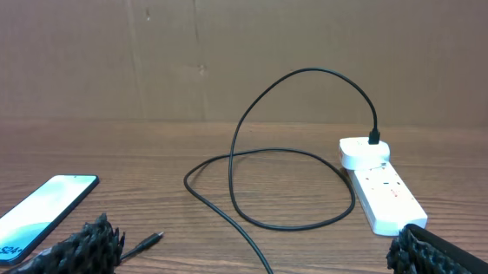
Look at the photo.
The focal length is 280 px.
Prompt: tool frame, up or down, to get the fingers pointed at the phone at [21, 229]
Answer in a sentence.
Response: For pointing at the phone at [21, 229], the required vertical shift in the tool frame is down.

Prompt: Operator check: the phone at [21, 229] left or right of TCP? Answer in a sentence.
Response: From the hand's current position, the phone at [21, 229] is to the left.

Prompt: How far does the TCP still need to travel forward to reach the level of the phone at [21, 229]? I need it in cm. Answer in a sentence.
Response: In the pointing direction, the distance still to close between the jaws and the phone at [21, 229] is 18.4 centimeters.

